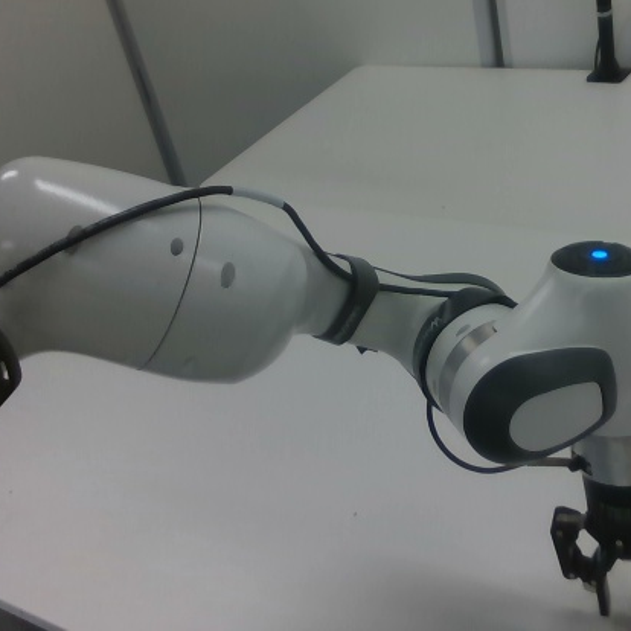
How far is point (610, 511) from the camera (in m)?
0.722
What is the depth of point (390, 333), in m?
0.705
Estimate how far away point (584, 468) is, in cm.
71.2
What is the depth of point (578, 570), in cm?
80.0
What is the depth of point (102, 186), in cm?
50.2
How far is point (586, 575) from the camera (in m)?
0.797
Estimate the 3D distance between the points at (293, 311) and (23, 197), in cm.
16.2
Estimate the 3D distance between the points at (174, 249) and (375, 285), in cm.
20.7
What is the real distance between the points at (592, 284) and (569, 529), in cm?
26.3
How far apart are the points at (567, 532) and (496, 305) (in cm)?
22.7
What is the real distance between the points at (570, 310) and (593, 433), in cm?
11.1
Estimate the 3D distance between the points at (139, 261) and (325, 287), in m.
0.182
